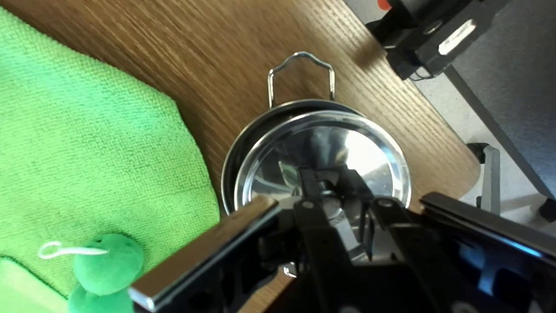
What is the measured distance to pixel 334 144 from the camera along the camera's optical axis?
17.1 cm

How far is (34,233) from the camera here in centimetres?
21.3

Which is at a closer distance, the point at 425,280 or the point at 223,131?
the point at 425,280

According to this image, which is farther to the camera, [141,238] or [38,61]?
[141,238]

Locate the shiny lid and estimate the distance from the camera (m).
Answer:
(299, 139), 0.169 m

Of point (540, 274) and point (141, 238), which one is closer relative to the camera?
point (540, 274)

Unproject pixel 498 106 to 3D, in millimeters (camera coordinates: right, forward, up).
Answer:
(143, 207, 33)

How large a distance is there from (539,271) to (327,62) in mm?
144

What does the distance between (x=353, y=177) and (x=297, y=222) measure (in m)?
0.055

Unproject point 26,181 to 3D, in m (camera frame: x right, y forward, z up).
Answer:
(-0.160, 0.203, -0.016)

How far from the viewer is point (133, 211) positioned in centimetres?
21.4

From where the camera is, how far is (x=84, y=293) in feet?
0.686

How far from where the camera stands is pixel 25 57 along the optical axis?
174 mm

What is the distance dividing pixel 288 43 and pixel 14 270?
9.31 inches

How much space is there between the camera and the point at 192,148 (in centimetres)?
20.2

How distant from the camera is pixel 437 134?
21.6cm

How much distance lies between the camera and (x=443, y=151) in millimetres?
220

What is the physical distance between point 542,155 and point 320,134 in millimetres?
168
